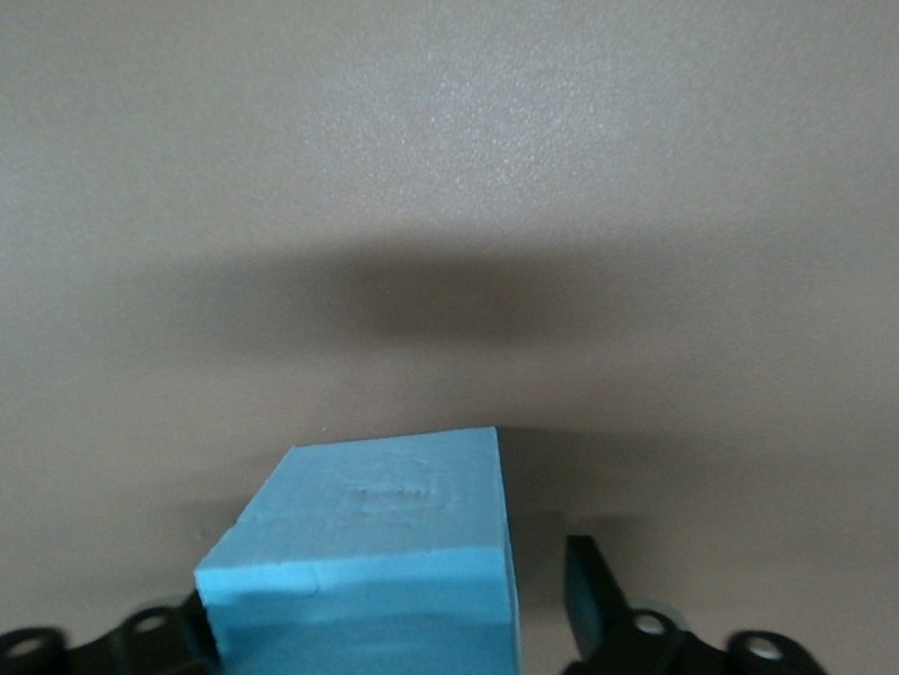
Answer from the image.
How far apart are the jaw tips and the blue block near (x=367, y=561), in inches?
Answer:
approx. 2.7 inches
